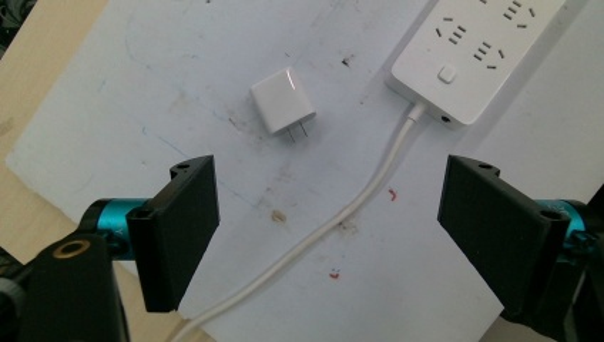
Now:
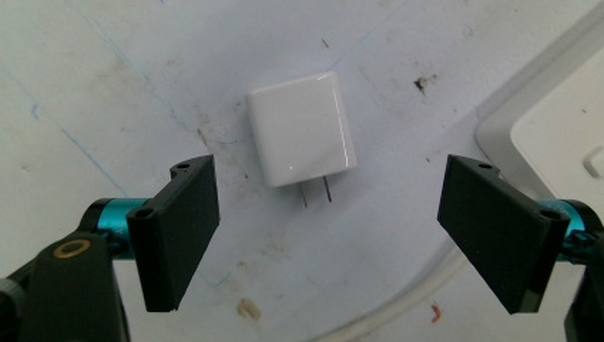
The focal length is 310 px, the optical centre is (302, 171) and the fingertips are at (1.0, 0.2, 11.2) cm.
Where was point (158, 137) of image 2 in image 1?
[209, 128]
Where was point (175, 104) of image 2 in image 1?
[214, 108]
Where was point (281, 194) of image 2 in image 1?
[280, 142]
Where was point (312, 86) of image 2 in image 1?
[281, 75]
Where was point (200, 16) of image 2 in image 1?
[218, 58]
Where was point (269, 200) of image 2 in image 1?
[276, 147]
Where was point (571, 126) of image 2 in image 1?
[425, 59]
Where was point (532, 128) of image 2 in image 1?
[402, 66]
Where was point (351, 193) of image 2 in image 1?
[320, 132]
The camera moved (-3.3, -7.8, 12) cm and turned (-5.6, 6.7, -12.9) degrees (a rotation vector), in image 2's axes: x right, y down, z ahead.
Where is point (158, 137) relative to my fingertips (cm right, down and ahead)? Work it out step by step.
In image 1: (209, 128)
Lens distortion: small
Without the rotation = (209, 128) rotated by (5.6, -6.7, 12.9) degrees = (182, 69)
Parallax in y = 69 - 137 = -68 px
Pixels from centre = 69 - 171 = -102 px
Depth = (focal length × move down - pixels from centre × move ahead) / parallax = (310 × (-7.8) - (-102) × 12) / (-68) = (-2418 - (-1224)) / (-68) = -1194 / (-68) = 17.6 cm
Right of the camera = (x - centre x) × depth / focal length = (158 - 302) × 17.6 / 310 = -8.2 cm
Down from the camera = (y - centre y) × depth / focal length = (137 - 171) × 17.6 / 310 = -1.9 cm
From the fingertips = (right, down, depth) - fingertips = (-8.2, -1.9, 17.6) - (1.0, 0.2, 11.2) = (-9.2, -2.1, 6.4) cm
Between the fingers? no
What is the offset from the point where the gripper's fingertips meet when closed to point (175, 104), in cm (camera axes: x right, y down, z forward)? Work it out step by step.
In image 1: (214, 108)
Lens distortion: small
Without the rotation = (214, 108) rotated by (5.6, -6.7, 12.9) degrees = (192, 49)
Parallax in y = 49 - 104 = -55 px
Pixels from centre = 49 - 171 = -122 px
Depth = (focal length × move down - pixels from centre × move ahead) / parallax = (310 × (-7.8) - (-122) × 12) / (-55) = (-2418 - (-1464)) / (-55) = -954 / (-55) = 17.3 cm
Right of the camera = (x - centre x) × depth / focal length = (175 - 302) × 17.3 / 310 = -7.1 cm
Down from the camera = (y - centre y) × depth / focal length = (104 - 171) × 17.3 / 310 = -3.7 cm
From the fingertips = (right, down, depth) - fingertips = (-7.1, -3.7, 17.3) - (1.0, 0.2, 11.2) = (-8.1, -3.9, 6.1) cm
Between the fingers? no
